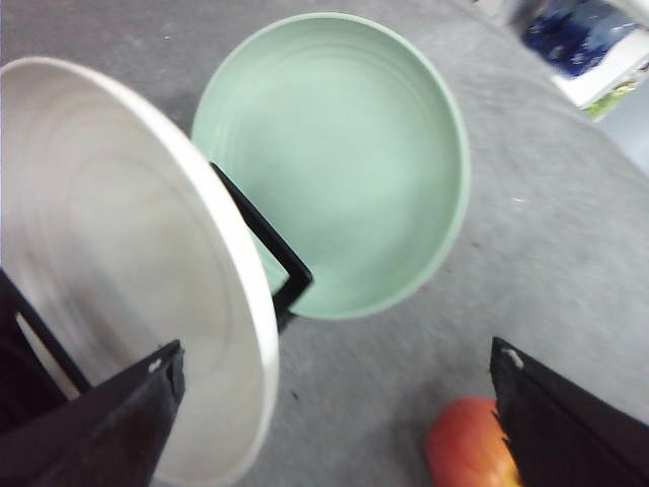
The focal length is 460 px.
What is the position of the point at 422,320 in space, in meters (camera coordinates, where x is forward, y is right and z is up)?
(0.411, 0.076, -0.069)

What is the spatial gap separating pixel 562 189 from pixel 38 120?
56.2 centimetres

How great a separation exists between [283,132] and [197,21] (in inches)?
8.64

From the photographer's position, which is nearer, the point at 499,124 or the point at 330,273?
the point at 330,273

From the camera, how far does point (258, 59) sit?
0.326 metres

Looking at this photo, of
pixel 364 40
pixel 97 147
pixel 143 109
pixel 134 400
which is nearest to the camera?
pixel 134 400

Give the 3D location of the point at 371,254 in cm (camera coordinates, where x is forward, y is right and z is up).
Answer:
(32.7, 2.4, -0.8)

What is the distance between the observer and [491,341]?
428 millimetres

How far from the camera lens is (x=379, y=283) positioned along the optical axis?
1.050 ft

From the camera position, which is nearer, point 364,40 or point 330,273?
point 364,40

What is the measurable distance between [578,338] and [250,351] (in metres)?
0.397

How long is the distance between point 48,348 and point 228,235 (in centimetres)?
14.1

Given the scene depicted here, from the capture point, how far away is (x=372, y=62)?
11.92 inches

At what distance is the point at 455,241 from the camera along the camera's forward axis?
1.550ft

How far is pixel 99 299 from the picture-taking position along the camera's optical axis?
10.45 inches

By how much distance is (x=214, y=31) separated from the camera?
0.479 meters

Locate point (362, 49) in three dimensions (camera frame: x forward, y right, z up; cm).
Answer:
(30.1, 1.6, 12.6)

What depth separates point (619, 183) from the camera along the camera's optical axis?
64.3cm

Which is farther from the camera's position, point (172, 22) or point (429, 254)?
point (172, 22)

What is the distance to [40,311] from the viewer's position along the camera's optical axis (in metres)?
0.273

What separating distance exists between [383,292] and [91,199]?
0.186 metres

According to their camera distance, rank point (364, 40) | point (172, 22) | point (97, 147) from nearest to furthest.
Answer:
1. point (97, 147)
2. point (364, 40)
3. point (172, 22)

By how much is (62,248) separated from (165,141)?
0.154m
